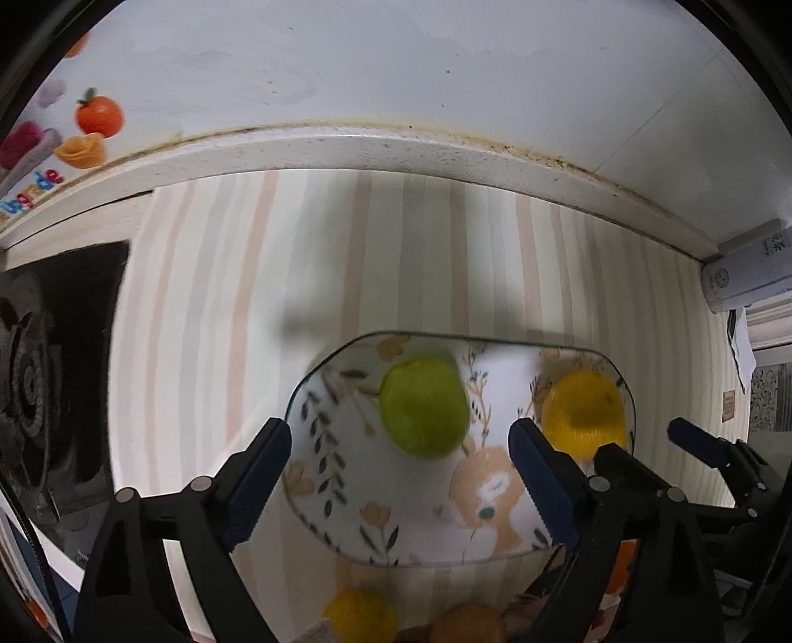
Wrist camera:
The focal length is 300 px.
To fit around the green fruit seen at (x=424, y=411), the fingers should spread 47 mm.
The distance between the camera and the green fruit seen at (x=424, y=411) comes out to 152 mm.
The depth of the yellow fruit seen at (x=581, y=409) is 159 mm.
